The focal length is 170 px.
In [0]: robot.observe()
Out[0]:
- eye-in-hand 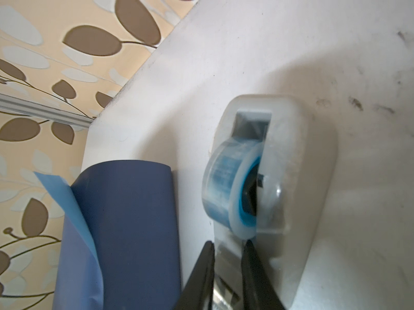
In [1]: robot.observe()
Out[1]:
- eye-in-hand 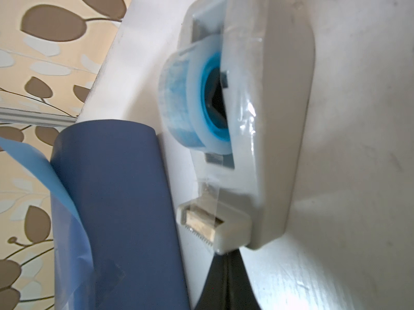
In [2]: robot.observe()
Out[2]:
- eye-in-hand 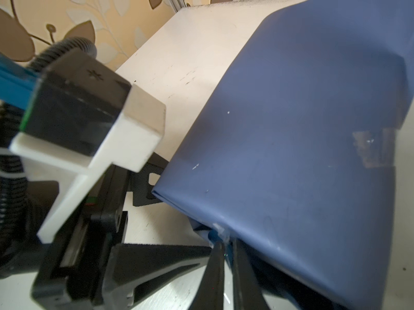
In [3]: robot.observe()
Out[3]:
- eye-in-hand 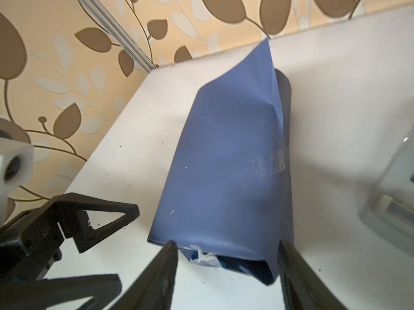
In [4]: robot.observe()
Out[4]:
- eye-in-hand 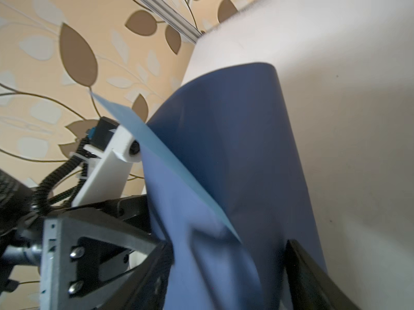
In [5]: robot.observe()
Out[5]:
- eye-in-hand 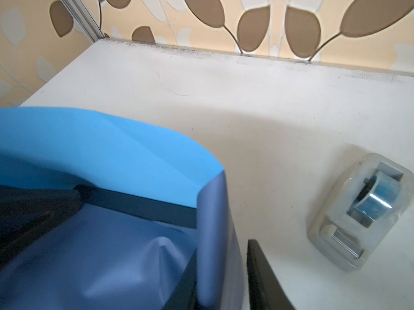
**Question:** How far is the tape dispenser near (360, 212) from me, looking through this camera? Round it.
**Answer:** 16 cm.

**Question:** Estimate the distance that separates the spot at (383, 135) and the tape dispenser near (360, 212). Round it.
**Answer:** 15 cm.

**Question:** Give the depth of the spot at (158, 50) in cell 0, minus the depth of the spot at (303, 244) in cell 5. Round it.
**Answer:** 14 cm.

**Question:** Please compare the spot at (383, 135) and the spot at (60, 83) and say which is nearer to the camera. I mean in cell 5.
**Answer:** The spot at (383, 135).

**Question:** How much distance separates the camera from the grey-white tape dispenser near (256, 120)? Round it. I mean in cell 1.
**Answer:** 7 cm.

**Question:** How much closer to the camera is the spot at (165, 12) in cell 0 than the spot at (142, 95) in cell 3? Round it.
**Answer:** 30 cm.

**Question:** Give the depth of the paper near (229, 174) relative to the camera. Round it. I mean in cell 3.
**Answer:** 16 cm.

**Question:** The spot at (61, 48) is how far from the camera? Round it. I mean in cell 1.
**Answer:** 42 cm.

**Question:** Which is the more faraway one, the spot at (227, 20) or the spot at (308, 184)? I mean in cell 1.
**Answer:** The spot at (308, 184).

